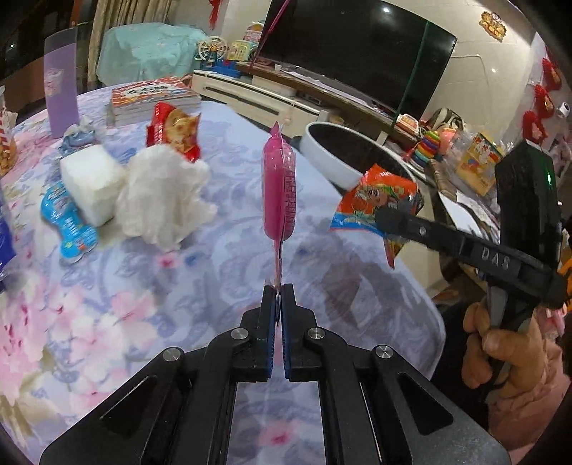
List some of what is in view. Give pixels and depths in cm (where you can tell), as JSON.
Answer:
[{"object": "white foam block", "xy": [89, 182], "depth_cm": 12.6}, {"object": "floral tablecloth", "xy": [143, 304], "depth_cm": 12.2}, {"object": "red snack bag", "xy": [175, 131], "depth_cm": 18.6}, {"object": "purple cup", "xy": [61, 93]}, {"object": "crumpled white paper", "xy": [161, 200], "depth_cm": 12.9}, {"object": "blue candy pack", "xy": [68, 225]}]

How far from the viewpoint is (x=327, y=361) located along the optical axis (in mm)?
63

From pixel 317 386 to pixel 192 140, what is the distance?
24.5 centimetres

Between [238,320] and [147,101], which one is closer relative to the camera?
[238,320]

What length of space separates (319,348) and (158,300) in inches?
4.31

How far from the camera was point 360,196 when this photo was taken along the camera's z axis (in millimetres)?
165

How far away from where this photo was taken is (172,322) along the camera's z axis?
0.122 m

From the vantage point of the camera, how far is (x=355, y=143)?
1.255ft

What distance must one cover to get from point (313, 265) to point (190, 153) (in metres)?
0.163

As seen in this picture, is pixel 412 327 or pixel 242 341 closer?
pixel 242 341

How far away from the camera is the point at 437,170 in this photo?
64.8 cm

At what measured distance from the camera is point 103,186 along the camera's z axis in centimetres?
13.2

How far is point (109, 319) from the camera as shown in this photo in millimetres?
107

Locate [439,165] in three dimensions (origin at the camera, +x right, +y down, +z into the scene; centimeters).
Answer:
(68.9, -29.2, 70.0)

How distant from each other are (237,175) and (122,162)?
5.54 inches

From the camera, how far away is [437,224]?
111 millimetres

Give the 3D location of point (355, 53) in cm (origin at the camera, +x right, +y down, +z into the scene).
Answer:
(47.9, -108.2, 91.1)

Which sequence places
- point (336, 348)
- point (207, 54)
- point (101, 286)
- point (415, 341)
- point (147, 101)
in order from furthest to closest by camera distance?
point (207, 54) > point (147, 101) > point (415, 341) > point (101, 286) > point (336, 348)
